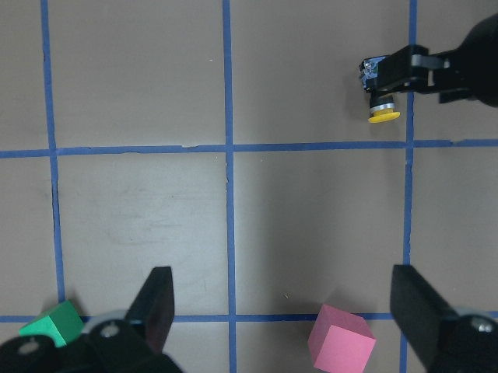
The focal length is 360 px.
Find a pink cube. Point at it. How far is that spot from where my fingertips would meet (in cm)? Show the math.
Where the fingertips would meet: at (281, 273), depth ≈ 15.9 cm
Pink cube: at (341, 342), depth ≈ 44.9 cm
Forward = object depth - fingertip depth = 44.9 - 15.9 = 29.0 cm
Right of the fingertips ≈ 9.5 cm
Down from the fingertips ≈ 15.6 cm
Distance = √(forward² + right² + down²) = √(29.0² + 9.5² + 15.6²) = 34.3 cm
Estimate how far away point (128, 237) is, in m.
0.502
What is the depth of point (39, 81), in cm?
48.2
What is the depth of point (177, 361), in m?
0.519
